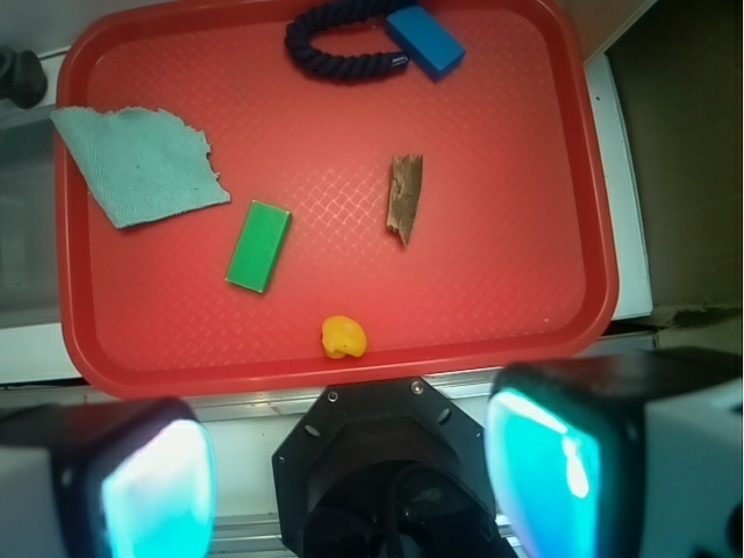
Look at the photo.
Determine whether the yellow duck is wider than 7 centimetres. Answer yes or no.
No.
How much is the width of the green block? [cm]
3.0 centimetres.
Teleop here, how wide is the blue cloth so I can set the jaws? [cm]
9.3 centimetres.
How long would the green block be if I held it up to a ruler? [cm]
6.1 centimetres.
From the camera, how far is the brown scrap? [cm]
27.3 centimetres.
